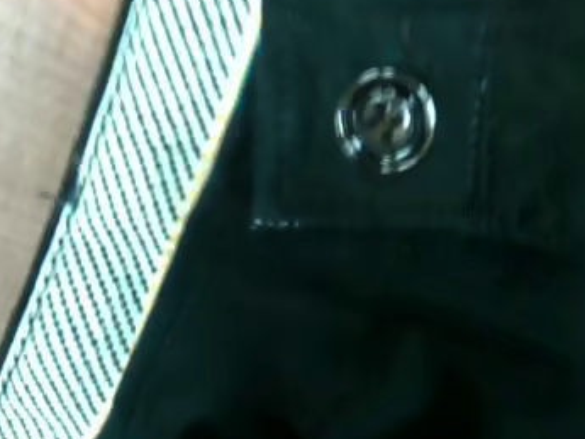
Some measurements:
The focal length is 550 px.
how wide the metal snap button is? (Unit: cm) Reply in plain English.
Answer:
The metal snap button measures 1.6 centimeters across.
